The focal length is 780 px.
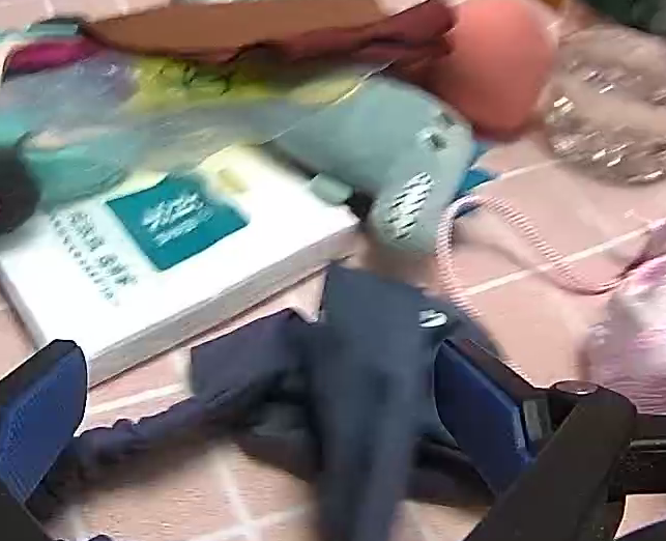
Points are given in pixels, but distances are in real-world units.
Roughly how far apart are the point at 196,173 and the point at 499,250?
0.332ft

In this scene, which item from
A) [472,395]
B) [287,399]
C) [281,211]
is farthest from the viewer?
[281,211]

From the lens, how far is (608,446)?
0.09m

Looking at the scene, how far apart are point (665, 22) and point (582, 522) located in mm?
208

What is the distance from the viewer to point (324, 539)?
174 mm

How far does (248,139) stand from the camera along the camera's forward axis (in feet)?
0.80

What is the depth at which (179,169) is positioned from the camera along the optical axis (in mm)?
242

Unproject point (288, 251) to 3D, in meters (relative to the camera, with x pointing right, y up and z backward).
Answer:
(-0.013, 0.006, -0.224)

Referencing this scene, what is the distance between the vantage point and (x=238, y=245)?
22.4 centimetres

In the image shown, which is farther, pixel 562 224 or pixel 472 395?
pixel 562 224

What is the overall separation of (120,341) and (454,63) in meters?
0.16

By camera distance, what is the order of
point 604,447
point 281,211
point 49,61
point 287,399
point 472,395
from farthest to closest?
point 49,61 → point 281,211 → point 287,399 → point 472,395 → point 604,447

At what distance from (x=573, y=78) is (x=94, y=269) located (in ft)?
0.60

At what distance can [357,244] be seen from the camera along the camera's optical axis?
0.24 meters

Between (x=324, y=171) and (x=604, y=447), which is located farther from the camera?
(x=324, y=171)

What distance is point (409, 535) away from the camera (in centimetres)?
17.7

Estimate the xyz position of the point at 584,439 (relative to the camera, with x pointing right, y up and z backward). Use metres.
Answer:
(0.032, -0.022, -0.093)

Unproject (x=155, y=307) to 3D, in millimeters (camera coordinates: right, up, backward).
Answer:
(-48, -10, -206)

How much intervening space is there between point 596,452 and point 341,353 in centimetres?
8.2

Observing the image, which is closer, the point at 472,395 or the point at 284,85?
the point at 472,395

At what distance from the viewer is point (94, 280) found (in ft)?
0.69

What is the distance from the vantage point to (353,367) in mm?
164

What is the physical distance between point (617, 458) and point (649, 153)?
8.14 inches
